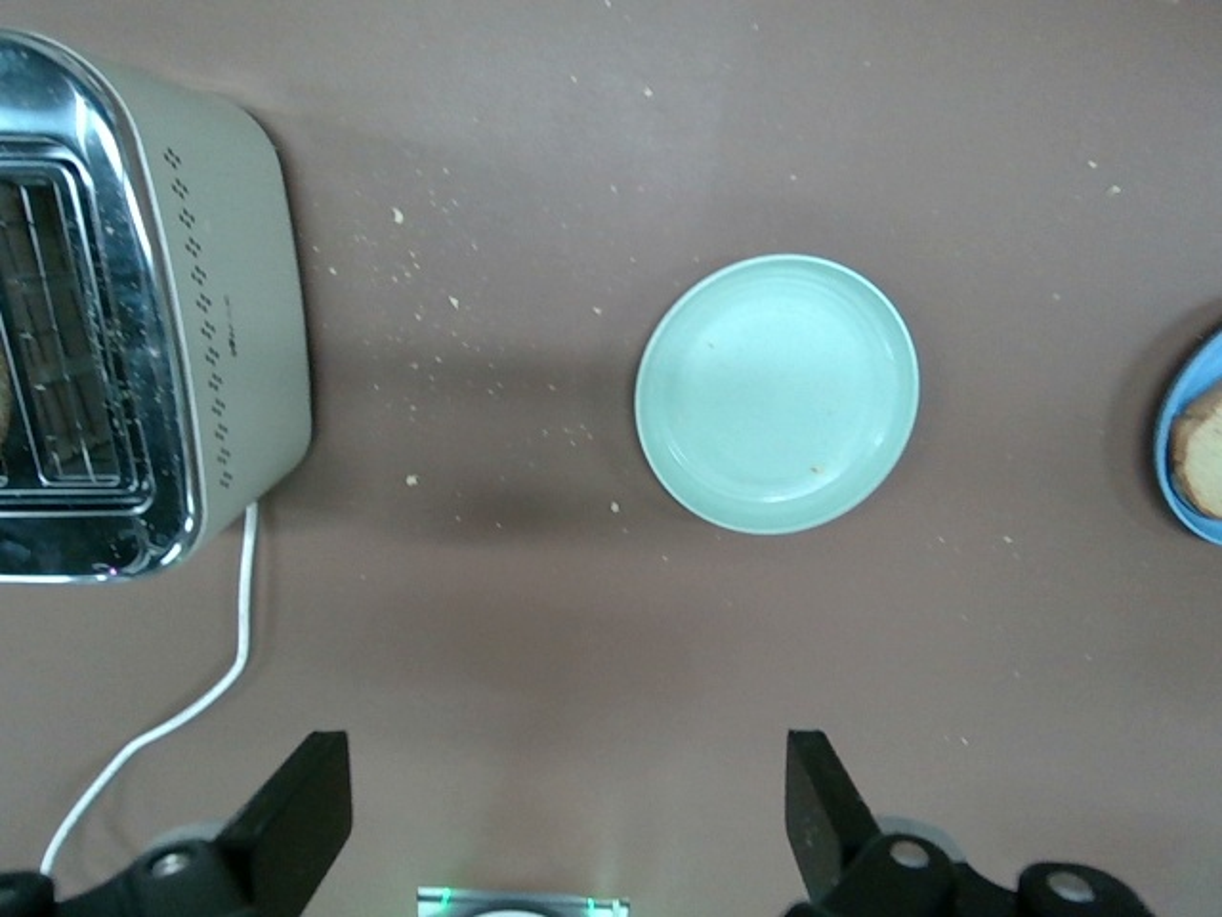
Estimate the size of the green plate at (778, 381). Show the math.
True span: about 19.9 cm
Edges: (636, 394), (917, 394)
Span in the image = 917 - 636 = 281 px
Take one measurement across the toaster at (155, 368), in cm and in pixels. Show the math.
True span: about 23.7 cm
Edges: (155, 79), (155, 570)
Span in the image = 570 - 79 = 491 px
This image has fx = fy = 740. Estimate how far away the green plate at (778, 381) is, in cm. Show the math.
Depth = focal length * true span / span in the image = 740 * 19.9 / 281 = 52.4 cm
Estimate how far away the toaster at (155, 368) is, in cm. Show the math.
Depth = focal length * true span / span in the image = 740 * 23.7 / 491 = 35.7 cm
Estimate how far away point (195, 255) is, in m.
0.354
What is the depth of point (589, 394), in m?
0.533
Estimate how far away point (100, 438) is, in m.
0.352
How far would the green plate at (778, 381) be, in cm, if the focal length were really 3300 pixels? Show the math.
Depth = focal length * true span / span in the image = 3300 * 19.9 / 281 = 233.7 cm
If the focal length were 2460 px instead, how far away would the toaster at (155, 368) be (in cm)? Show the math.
Depth = focal length * true span / span in the image = 2460 * 23.7 / 491 = 118.7 cm
